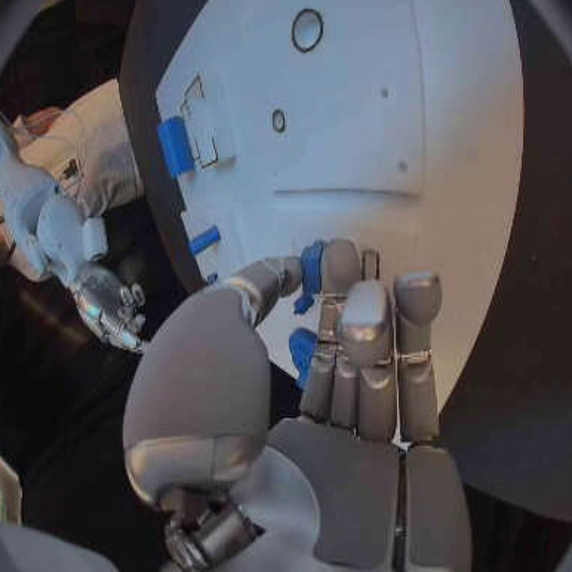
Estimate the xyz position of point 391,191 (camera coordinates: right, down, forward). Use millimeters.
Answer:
(57, -42, 96)

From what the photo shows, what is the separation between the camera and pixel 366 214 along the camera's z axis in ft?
0.366

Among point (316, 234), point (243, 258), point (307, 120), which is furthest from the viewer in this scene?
point (243, 258)

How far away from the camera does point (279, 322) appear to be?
0.808 feet

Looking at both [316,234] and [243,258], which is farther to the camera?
[243,258]

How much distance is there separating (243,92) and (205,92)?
4.1 cm

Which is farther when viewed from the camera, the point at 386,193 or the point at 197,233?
the point at 197,233

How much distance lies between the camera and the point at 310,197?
0.135 metres

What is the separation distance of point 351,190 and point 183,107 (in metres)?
0.208

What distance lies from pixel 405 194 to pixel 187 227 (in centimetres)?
31.9

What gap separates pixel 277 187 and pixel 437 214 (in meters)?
0.108

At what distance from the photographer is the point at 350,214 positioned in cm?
11.9

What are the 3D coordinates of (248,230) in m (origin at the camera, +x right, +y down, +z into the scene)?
(-0.039, -0.046, 0.203)

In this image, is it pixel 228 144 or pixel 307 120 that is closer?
pixel 307 120

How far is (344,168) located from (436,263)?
0.222 ft

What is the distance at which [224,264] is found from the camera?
260 mm

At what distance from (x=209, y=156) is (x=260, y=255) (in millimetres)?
93

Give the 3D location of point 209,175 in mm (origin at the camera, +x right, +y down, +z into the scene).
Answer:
(-90, -105, 215)

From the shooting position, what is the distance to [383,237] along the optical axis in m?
0.110

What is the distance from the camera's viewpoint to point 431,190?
8.1 centimetres

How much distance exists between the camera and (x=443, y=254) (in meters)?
0.089

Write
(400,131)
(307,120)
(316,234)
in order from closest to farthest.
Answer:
1. (400,131)
2. (307,120)
3. (316,234)

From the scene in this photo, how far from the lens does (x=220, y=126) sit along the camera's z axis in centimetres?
15.3
